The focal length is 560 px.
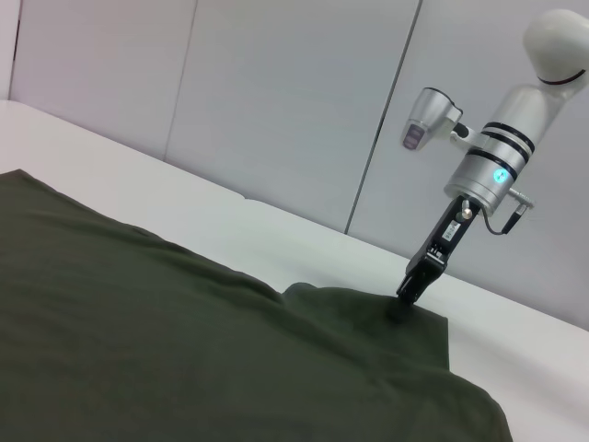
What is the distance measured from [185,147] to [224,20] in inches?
8.91

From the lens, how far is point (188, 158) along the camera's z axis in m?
1.01

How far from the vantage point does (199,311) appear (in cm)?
53.1

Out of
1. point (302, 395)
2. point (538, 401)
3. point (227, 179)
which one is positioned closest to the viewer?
point (302, 395)

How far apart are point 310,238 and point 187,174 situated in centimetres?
27.9

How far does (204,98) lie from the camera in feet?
3.18

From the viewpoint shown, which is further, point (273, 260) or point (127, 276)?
point (273, 260)

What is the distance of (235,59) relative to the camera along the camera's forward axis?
36.72 inches

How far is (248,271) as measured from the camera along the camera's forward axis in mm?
657

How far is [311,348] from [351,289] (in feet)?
0.50

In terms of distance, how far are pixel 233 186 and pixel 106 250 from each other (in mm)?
400

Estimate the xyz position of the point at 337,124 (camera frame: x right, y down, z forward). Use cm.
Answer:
(7.8, -15.8, 88.7)

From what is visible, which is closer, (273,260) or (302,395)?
(302,395)

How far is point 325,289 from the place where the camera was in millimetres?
646

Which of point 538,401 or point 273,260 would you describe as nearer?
point 538,401

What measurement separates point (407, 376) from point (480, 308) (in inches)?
11.51

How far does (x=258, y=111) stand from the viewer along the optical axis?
93.6cm

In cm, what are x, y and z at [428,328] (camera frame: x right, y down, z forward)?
(15.6, 11.6, 62.7)

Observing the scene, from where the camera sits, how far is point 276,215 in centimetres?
91.0

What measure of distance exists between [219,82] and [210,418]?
26.65 inches

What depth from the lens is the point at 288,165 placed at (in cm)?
93.3

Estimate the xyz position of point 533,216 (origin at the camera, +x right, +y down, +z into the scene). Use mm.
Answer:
(349, -11, 805)

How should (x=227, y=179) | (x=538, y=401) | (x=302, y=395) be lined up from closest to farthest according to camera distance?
1. (x=302, y=395)
2. (x=538, y=401)
3. (x=227, y=179)
